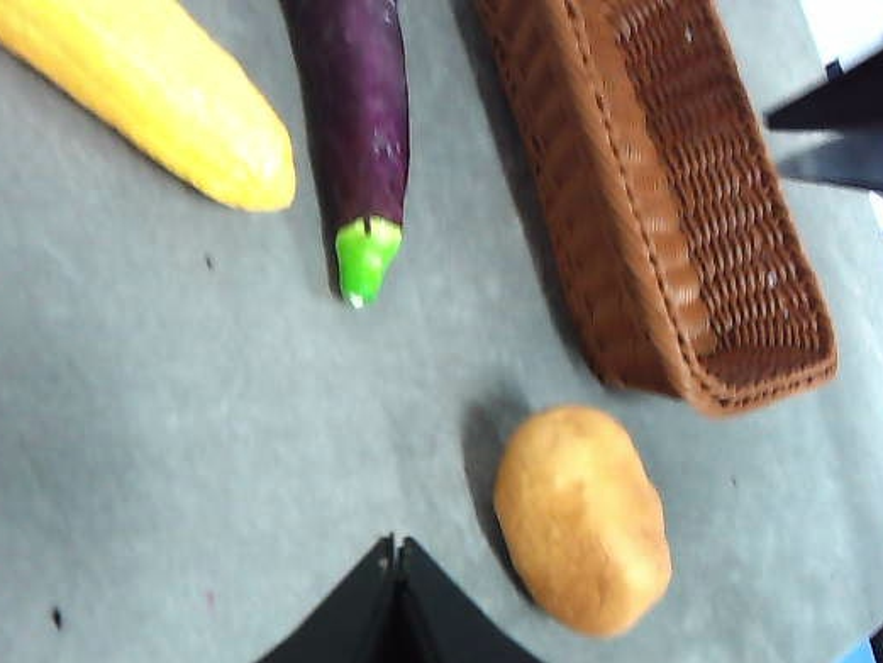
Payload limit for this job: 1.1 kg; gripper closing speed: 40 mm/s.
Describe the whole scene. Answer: A purple eggplant with a green tip and a long yellow vegetable lie near the top of the view, next to a brown woven basket. A rounded tan item that looks like a potato sits below the basket. Dark gripper tips reach in from the bottom and right edges.
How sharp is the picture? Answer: Somewhat soft and slightly blurry
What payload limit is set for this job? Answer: 1.1 kg
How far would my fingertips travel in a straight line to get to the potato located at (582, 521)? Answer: Distance from the claw tips to the potato located at (582, 521) is estimated at 16 centimetres.
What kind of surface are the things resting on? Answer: A flat grey surface with a few dark specks
